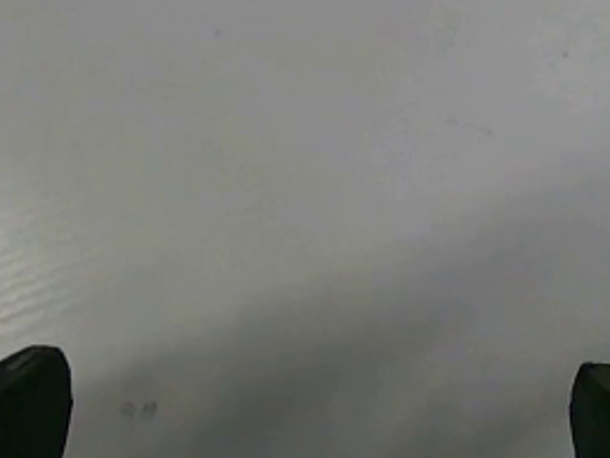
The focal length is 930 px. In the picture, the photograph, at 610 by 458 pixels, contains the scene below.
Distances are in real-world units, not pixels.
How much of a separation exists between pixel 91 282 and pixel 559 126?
0.140m

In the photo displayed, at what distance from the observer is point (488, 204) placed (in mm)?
262

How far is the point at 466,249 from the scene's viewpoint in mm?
259

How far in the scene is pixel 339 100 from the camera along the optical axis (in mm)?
256

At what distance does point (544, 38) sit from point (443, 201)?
0.061 metres

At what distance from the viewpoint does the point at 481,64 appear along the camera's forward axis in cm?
26.9

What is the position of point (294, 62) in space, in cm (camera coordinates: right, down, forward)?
(-0.3, -4.5, 25.5)

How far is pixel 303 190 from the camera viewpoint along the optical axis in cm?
25.0

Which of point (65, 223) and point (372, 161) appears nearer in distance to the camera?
point (65, 223)

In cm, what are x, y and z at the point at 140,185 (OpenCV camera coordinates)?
(-4.2, -1.1, 24.0)

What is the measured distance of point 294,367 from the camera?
242 mm

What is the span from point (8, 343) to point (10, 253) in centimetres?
2.2

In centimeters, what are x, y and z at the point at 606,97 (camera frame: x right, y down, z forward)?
(9.1, -3.9, 27.7)

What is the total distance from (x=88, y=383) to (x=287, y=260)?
0.194ft

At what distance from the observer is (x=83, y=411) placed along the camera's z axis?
0.228 m

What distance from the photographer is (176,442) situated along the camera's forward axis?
232 mm

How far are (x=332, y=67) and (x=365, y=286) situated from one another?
0.061 m

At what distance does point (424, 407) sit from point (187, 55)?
0.113m

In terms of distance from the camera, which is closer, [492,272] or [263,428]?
[263,428]

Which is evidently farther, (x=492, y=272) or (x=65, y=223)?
(x=492, y=272)

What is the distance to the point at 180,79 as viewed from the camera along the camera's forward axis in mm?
247
